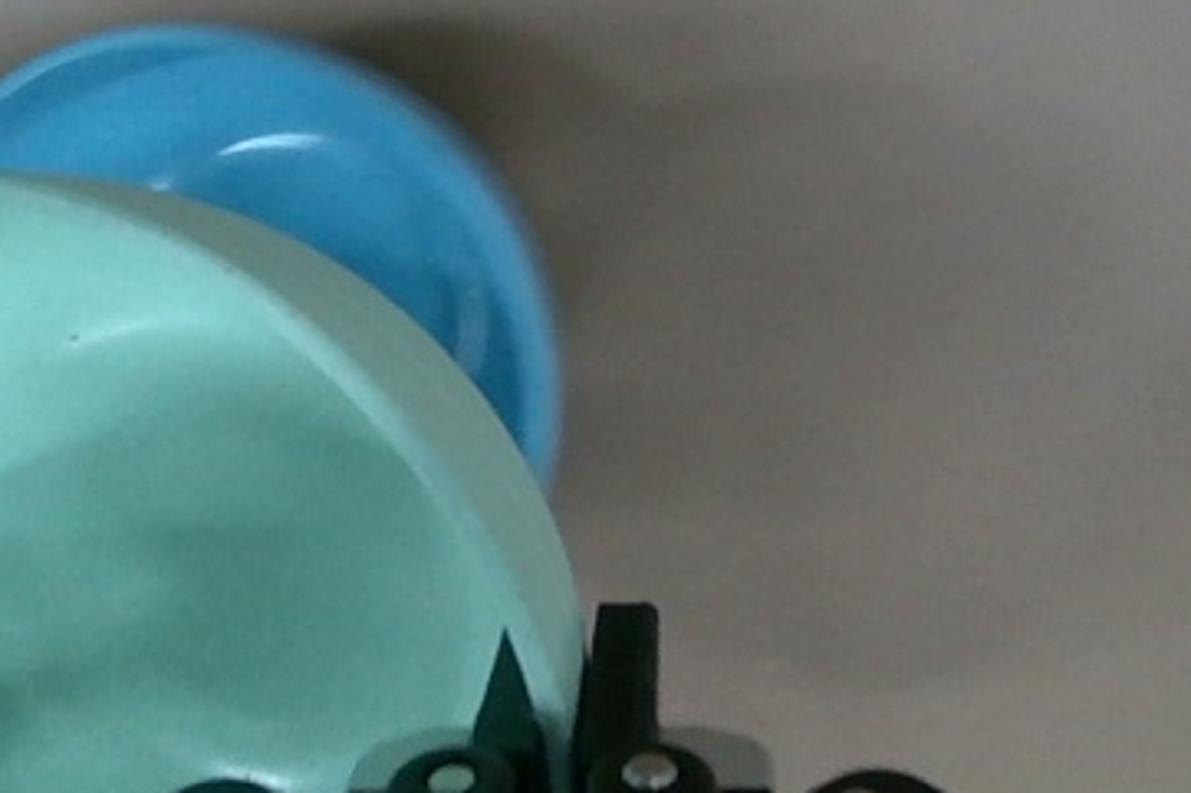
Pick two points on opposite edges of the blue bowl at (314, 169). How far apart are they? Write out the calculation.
Real size ~ 11.4 cm
Edge pixels: (38, 59), (553, 331)
Apparent size = sqrt((553 - 38)**2 + (331 - 59)**2) = 582 px
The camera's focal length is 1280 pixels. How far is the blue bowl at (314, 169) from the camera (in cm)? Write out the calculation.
Distance = focal length * real size / apparent size = 1280 * 11.4 / 582 = 25.1 cm
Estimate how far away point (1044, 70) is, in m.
0.252
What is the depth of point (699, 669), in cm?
29.4
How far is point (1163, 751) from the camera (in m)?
0.281
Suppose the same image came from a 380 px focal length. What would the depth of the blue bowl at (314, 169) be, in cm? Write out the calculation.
Distance = focal length * real size / apparent size = 380 * 11.4 / 582 = 7.4 cm
